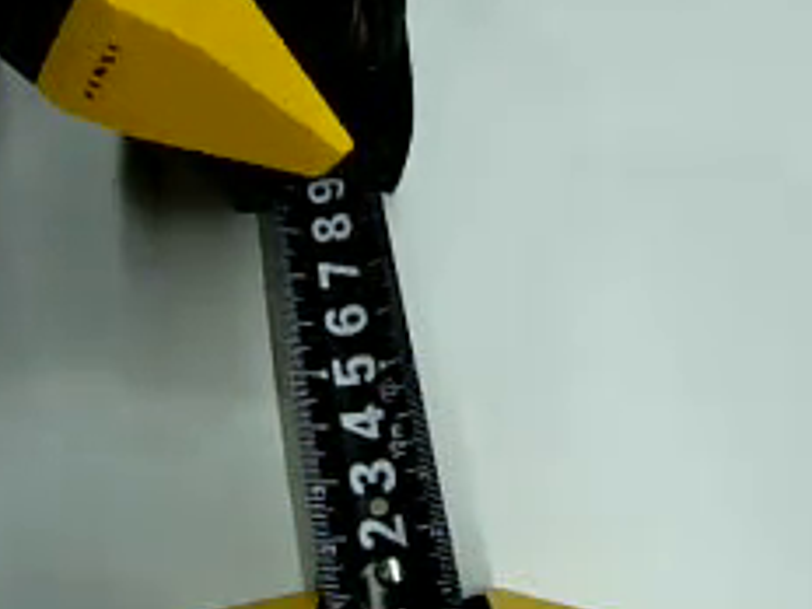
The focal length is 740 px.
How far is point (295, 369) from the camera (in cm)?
12.7
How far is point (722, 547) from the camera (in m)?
0.125
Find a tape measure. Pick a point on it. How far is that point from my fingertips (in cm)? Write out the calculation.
Where the fingertips would meet: pixel (426, 564), depth ≈ 12.5 cm
Tape measure: pixel (369, 491), depth ≈ 11.3 cm
Ahead = object depth - fingertip depth = 11.3 - 12.5 = -1.2 cm
Right of the fingertips ≈ -1.0 cm
Down from the fingertips ≈ -1.9 cm
Distance = √(ahead² + right² + down²) = √((-1.2)² + (-1.0)² + (-1.9)²) = 2.5 cm
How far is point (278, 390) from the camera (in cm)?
14.5
